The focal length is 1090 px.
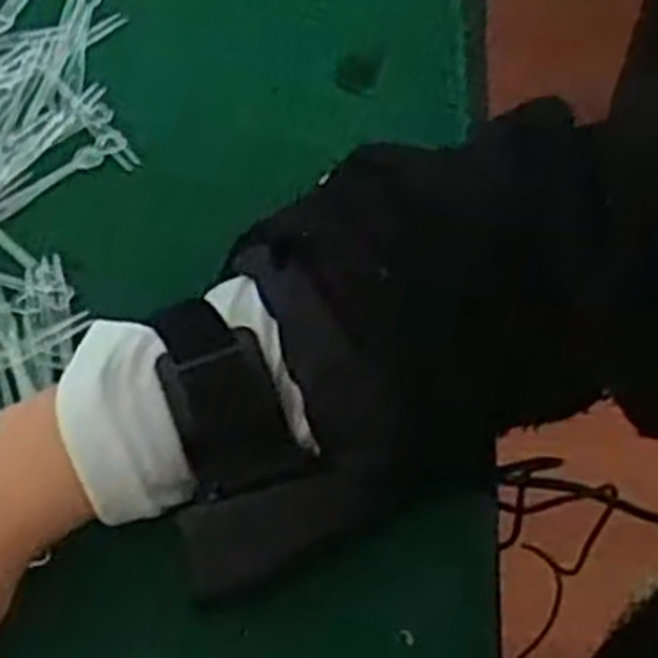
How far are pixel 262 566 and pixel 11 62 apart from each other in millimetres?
279

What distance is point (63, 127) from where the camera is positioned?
1.602 feet

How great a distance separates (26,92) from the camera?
19.50 inches

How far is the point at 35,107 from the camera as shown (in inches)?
19.36

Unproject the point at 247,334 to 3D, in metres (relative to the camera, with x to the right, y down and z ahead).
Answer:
(-0.028, 0.002, 0.366)

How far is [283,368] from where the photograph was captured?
14.09 inches

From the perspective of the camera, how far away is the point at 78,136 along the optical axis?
484 mm

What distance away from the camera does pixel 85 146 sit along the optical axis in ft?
1.581

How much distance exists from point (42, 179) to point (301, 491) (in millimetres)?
197

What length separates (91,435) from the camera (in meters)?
0.344

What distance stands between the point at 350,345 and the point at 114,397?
7.8 centimetres

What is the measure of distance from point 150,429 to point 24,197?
16.6 cm

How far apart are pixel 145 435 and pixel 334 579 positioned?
0.082 meters

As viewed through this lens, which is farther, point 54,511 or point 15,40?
point 15,40

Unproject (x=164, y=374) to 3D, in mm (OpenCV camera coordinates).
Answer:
(-55, 15, 362)

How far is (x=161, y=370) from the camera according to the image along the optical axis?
362 mm

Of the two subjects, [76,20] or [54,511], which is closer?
[54,511]

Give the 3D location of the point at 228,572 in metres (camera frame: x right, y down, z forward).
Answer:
(-0.033, 0.079, 0.356)

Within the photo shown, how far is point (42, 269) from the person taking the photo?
0.452m

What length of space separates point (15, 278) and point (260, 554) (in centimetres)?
16.9
